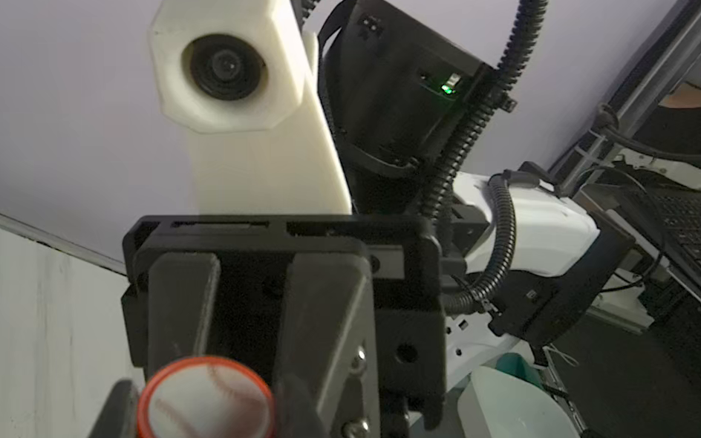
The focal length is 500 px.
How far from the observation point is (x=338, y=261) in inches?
5.64

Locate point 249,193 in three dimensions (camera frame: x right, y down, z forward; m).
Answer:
(-0.033, -0.008, 0.160)

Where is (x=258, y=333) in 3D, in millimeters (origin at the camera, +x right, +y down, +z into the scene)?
(-29, 32, 158)

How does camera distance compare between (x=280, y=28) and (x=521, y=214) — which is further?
(x=521, y=214)

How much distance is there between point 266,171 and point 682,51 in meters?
0.691

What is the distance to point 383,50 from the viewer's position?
20.5 cm

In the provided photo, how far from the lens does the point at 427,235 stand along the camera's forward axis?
0.162 meters

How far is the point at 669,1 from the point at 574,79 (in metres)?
0.122

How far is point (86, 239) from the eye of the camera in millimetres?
778

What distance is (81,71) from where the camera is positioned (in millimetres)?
621

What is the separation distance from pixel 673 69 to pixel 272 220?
2.255ft

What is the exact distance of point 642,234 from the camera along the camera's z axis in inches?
28.70

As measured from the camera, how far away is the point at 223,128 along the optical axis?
0.122 metres

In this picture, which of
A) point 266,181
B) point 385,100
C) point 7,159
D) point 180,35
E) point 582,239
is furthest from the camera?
point 7,159

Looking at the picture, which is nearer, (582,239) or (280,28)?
(280,28)

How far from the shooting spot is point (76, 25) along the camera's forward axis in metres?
0.585

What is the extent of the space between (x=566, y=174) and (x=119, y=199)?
2.109 ft

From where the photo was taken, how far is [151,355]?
4.87 inches

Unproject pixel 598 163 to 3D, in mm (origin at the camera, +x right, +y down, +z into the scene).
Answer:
(308, -77, 763)

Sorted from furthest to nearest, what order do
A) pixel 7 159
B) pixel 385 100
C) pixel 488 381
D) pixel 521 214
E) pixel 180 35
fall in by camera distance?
1. pixel 488 381
2. pixel 7 159
3. pixel 521 214
4. pixel 385 100
5. pixel 180 35

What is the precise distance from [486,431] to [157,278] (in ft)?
2.571

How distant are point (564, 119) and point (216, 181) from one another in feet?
2.241
